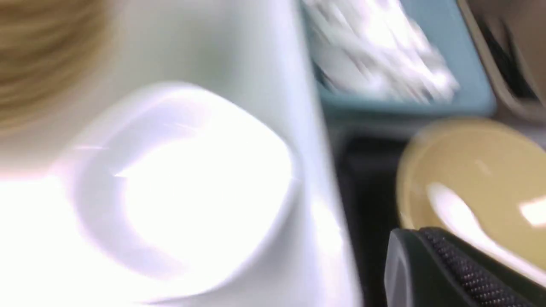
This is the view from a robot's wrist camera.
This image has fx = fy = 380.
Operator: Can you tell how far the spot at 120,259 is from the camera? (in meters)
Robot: 0.198
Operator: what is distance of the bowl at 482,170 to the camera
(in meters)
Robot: 0.433
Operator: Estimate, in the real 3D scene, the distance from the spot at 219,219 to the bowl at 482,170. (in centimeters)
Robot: 33.8
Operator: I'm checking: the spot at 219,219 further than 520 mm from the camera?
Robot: no
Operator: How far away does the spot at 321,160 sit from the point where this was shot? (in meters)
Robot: 0.255
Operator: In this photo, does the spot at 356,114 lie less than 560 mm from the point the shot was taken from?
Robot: yes
